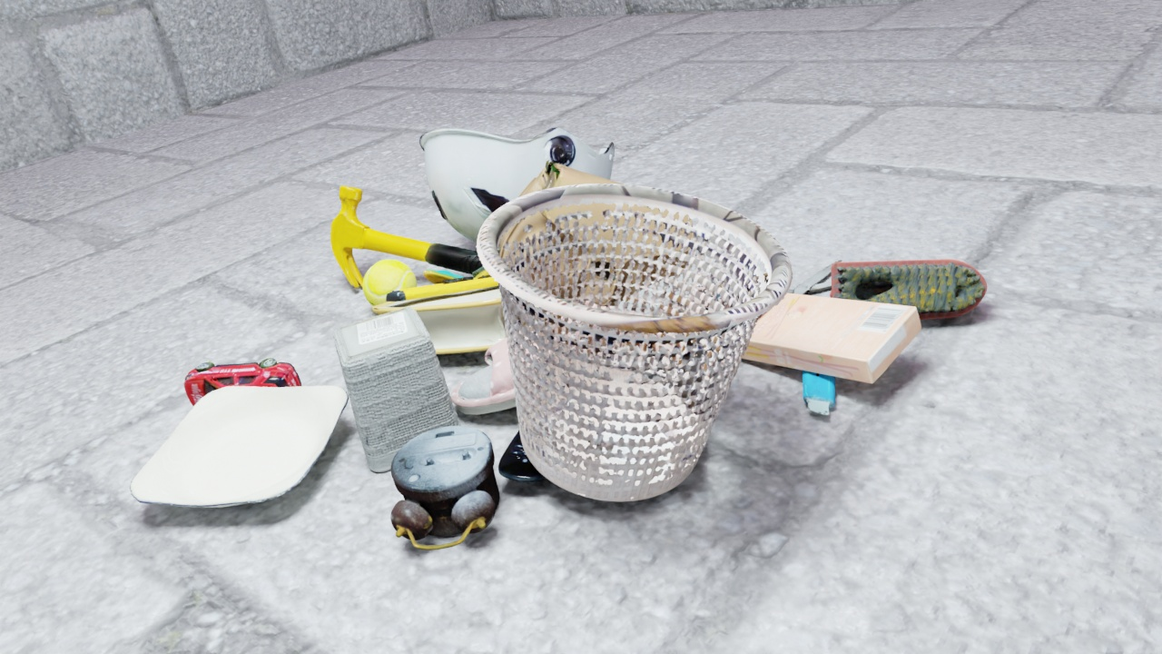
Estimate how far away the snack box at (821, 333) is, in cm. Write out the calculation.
Edge pixels: (753, 328), (907, 345)
Real span parallel to the image plane: about 14.4 cm
Span in pixels = sqrt((907 - 753)^2 + (345 - 328)^2) = 155 px
Focal length: about 830 px
Depth = focal length * real span / span in pixels = 830 * 14.4 / 155 = 77.1 cm
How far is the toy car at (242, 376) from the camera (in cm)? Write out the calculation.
Edge pixels: (184, 386), (293, 366)
Real span parallel to the image plane: about 11.5 cm
Span in pixels = sqrt((293 - 184)^2 + (386 - 366)^2) = 111 px
Depth = focal length * real span / span in pixels = 830 * 11.5 / 111 = 86.0 cm
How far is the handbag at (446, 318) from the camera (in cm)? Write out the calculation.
Edge pixels: (374, 313), (500, 297)
Real span parallel to the image plane: about 14.6 cm
Span in pixels = sqrt((500 - 374)^2 + (313 - 297)^2) = 127 px
Depth = focal length * real span / span in pixels = 830 * 14.6 / 127 = 95.4 cm
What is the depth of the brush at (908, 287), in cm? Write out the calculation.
Edge pixels: (829, 289), (985, 289)
Real span parallel to the image plane: about 15.6 cm
Span in pixels = 985 - 829 = 156 px
Depth = focal length * real span / span in pixels = 830 * 15.6 / 156 = 83.0 cm
